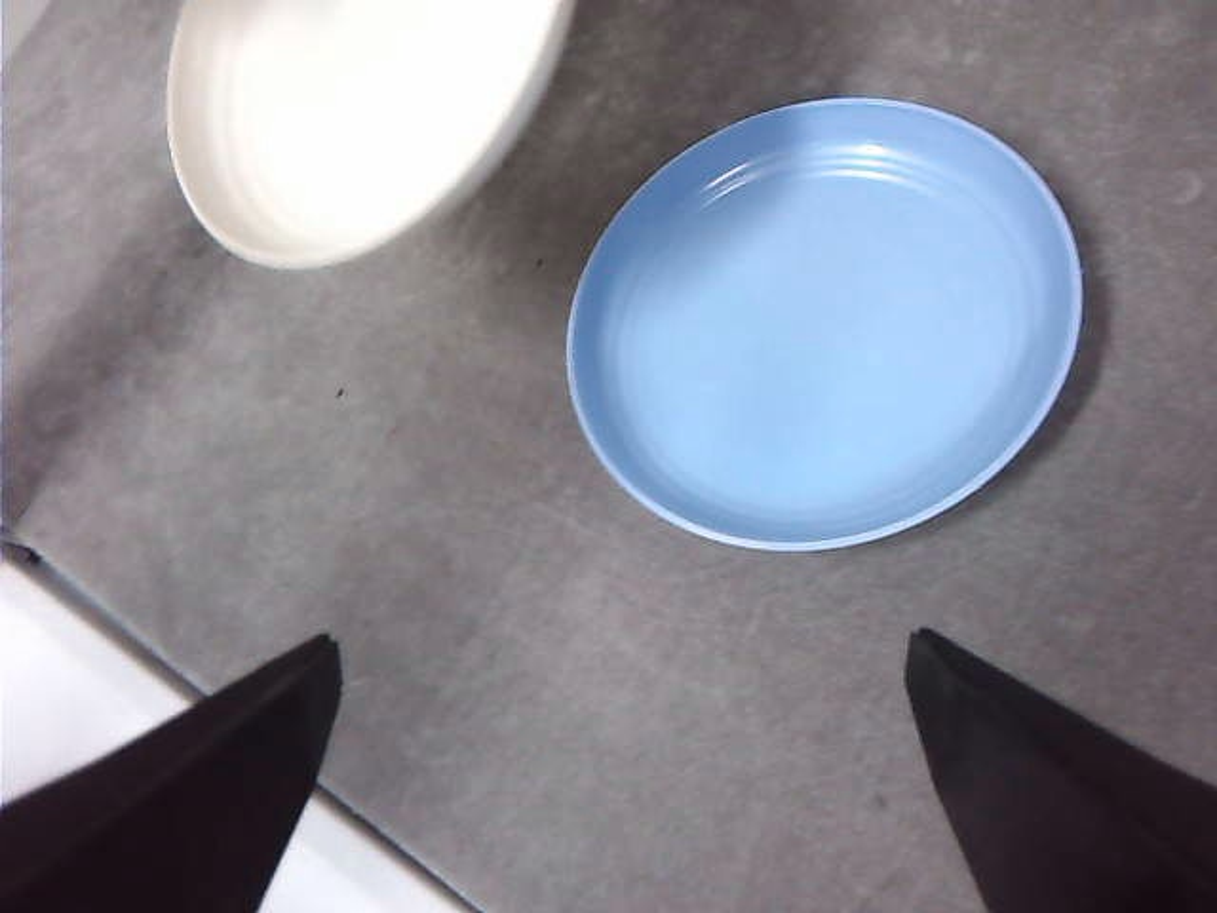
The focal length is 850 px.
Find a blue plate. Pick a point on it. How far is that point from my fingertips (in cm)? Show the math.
Where the fingertips would meet: at (630, 659), depth ~ 12.3 cm
Blue plate: at (826, 322), depth ~ 35.8 cm
Ahead = object depth - fingertip depth = 35.8 - 12.3 = 23.5 cm
Right of the fingertips ~ 8.3 cm
Down from the fingertips ~ -8.5 cm
Straight-line distance = sqrt(ahead**2 + right**2 + down**2) = sqrt(23.5**2 + 8.3**2 + (-8.5)**2) = 26.3 cm
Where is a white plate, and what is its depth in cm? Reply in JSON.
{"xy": [343, 115], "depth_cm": 35.3}
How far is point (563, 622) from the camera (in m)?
0.355
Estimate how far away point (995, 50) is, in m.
0.381
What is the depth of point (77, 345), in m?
0.522
